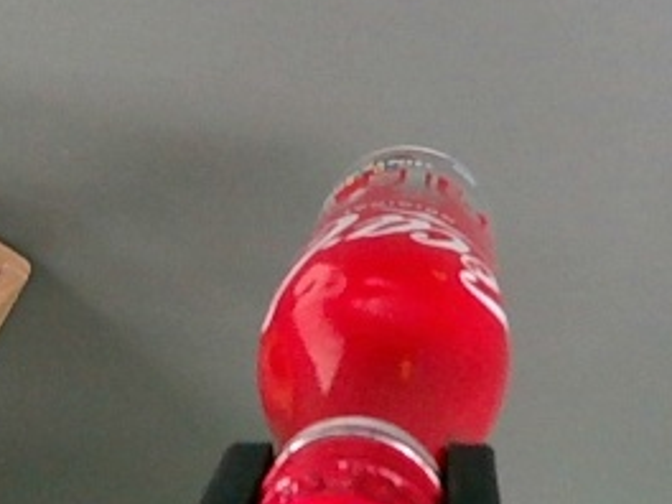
Q1. the depth at the spot at (39,449)?
A1. 28.3 inches

Q2. how far is it the spot at (82,230) to the spot at (390,70)
A2. 8.9 inches

Q3. what's the real distance the spot at (39,449) to the spot at (612,350)
A3. 15.8 inches

Q4. Could you tell me how far apart the spot at (161,156) and the spot at (479,62) really are?
A4. 8.1 inches

